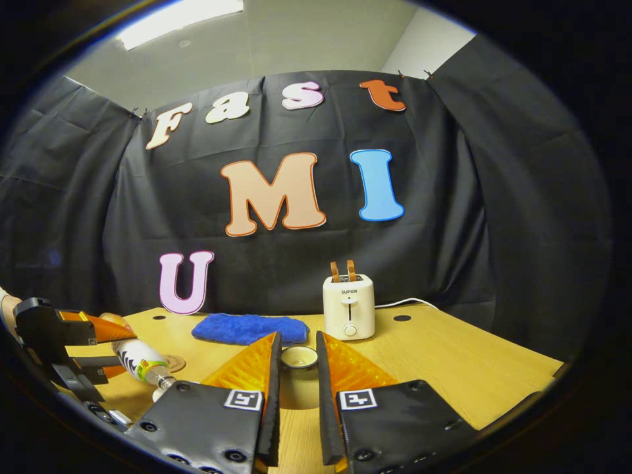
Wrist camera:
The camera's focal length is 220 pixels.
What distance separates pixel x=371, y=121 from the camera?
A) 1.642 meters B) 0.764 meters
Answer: B
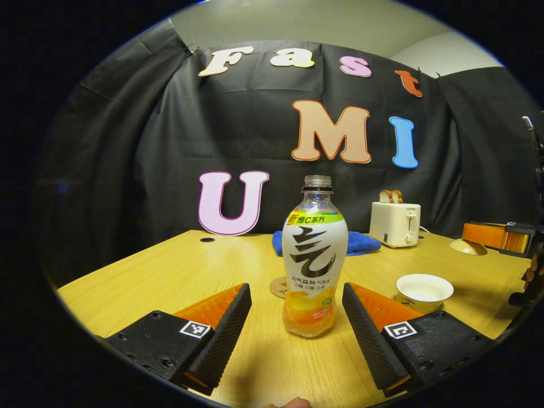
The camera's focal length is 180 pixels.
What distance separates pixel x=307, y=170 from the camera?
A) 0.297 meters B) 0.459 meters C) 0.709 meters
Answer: C
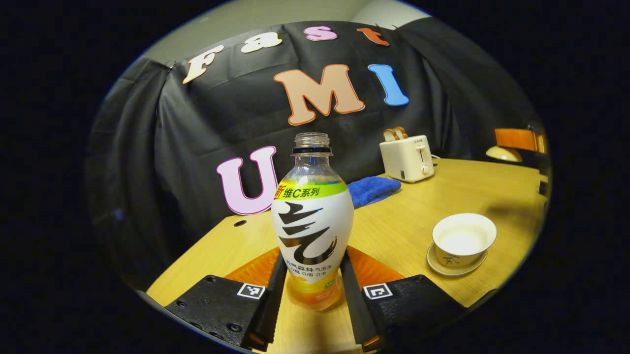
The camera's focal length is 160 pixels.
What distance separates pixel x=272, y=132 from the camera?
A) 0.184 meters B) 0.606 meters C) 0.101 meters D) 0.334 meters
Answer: B
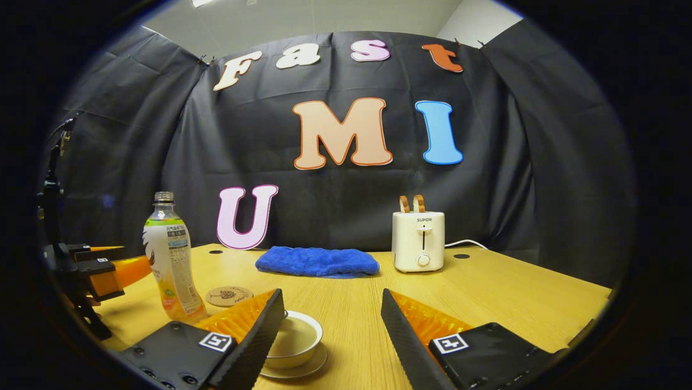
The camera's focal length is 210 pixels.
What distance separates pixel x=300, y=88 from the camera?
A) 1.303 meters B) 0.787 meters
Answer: B
